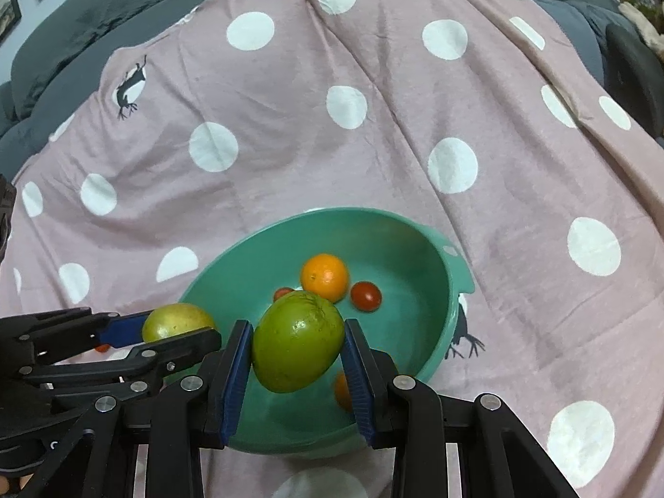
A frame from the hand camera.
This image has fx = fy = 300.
### Which is the more faraway one, the yellow-green fruit at column 174, row 319 or the teal bowl?
the teal bowl

### How wide must the gripper open to fit around the green fruit at column 299, row 334?
31 mm

### distance camera the green fruit at column 299, row 334
98 mm

